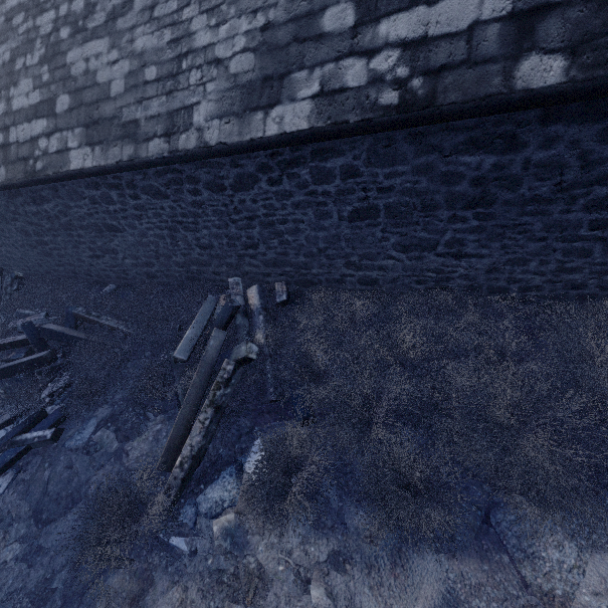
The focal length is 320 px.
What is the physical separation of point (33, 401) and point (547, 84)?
312 inches

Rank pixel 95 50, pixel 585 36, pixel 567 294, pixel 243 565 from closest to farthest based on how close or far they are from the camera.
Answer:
pixel 585 36 < pixel 243 565 < pixel 567 294 < pixel 95 50

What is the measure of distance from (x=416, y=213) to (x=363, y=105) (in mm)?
1388

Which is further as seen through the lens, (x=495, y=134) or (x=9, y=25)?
(x=9, y=25)

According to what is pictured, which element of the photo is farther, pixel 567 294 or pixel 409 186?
pixel 567 294

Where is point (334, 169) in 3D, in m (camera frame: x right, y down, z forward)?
(0.36, -1.59, 3.78)

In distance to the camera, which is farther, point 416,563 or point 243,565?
point 243,565

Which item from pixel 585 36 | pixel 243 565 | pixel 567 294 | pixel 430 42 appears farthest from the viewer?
pixel 567 294

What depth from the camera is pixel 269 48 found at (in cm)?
351

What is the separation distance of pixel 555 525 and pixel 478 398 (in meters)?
1.17

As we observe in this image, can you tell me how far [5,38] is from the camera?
556cm

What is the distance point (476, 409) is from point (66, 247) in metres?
8.19

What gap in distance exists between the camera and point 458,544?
3.02 meters

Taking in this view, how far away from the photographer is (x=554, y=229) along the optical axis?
3.54m

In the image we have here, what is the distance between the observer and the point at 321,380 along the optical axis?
4.20m

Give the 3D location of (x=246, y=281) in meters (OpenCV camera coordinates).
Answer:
(-1.05, -0.41, 5.90)

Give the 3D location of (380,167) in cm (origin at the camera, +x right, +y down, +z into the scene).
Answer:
(86, -154, 360)

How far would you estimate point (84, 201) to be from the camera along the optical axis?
220 inches

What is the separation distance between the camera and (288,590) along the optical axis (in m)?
3.08

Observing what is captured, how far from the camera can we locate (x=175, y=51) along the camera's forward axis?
4.08 m

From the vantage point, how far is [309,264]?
5084mm

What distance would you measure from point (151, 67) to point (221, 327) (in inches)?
145

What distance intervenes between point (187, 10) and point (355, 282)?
4222mm
